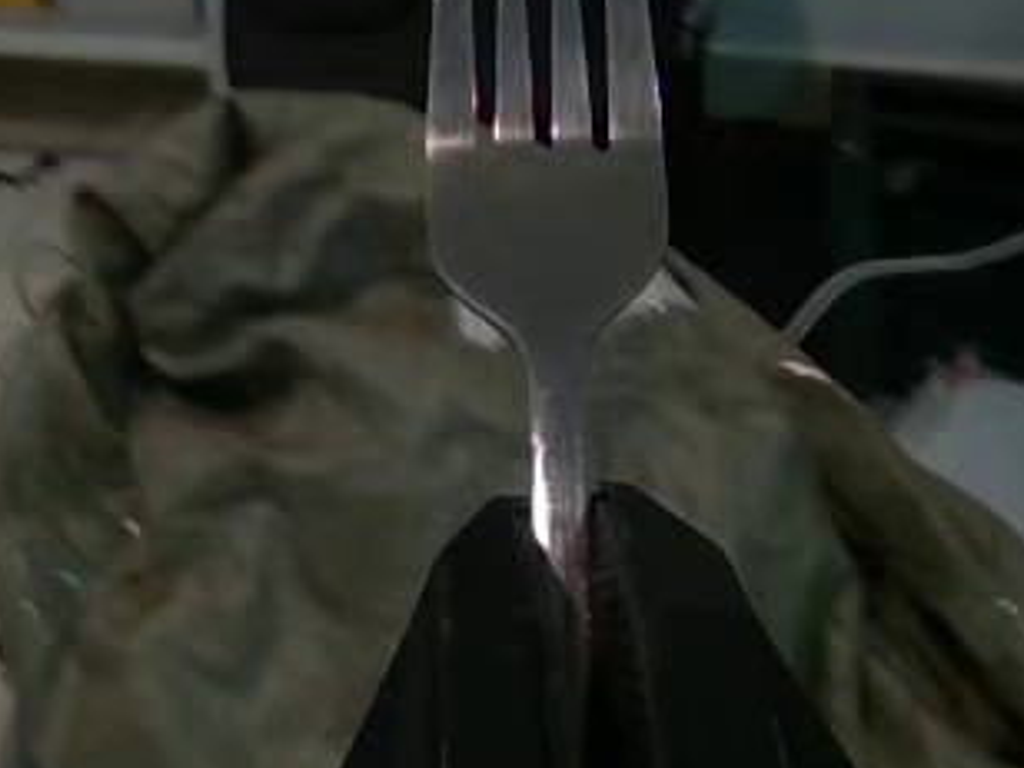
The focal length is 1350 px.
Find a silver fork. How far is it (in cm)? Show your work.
Location: (550, 227)
Edge pixels: (430, 218), (665, 208)
Size in pixels = √((665 - 430)² + (218 - 208)²) = 235 px
True size ≈ 2.2 cm
Depth = focal length × true size / size in pixels = 1350 × 2.2 / 235 = 12.6 cm
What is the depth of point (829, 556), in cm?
56.9
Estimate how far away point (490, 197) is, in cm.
12.7
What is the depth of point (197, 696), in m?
0.561
